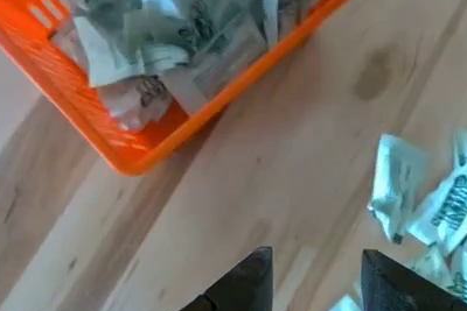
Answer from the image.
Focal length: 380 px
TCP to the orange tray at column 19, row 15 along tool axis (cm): 9.4
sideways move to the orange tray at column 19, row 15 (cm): left by 13.4
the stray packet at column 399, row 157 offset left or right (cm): right by 5.6
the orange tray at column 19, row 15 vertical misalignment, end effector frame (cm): up by 7.8
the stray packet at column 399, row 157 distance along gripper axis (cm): 12.4
